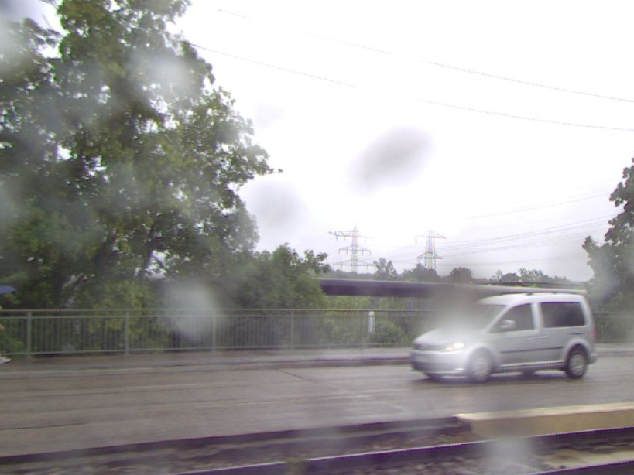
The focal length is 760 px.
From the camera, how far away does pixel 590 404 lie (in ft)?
32.4

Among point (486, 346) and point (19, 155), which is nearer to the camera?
point (486, 346)

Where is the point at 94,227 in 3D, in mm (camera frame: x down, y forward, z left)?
(-276, 24976, 7043)

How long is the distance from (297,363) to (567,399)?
852 centimetres

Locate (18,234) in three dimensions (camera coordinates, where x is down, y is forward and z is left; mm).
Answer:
(-21, 22220, 8335)

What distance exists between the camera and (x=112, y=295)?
78.5 feet

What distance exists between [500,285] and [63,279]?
95.0 feet

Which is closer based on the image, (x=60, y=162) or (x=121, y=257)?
(x=121, y=257)

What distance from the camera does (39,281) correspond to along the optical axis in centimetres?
2767

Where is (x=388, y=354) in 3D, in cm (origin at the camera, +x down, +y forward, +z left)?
(307, 2041, -193)

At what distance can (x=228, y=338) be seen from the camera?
22991 mm

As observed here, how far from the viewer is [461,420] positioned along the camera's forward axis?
9.09 meters

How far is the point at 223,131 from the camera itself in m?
26.9

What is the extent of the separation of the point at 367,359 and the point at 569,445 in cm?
1153

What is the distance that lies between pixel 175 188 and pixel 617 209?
30.9 metres

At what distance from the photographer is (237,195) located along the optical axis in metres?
29.1

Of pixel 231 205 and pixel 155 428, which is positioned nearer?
pixel 155 428

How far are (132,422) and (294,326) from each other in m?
16.4

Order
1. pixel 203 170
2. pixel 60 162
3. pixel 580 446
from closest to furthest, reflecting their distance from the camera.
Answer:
pixel 580 446 < pixel 203 170 < pixel 60 162

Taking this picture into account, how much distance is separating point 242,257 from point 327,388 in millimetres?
12487

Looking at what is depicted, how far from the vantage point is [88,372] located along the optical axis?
1649 centimetres

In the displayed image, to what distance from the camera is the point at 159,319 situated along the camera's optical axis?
80.2 feet

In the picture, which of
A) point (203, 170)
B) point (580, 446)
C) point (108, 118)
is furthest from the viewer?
point (203, 170)
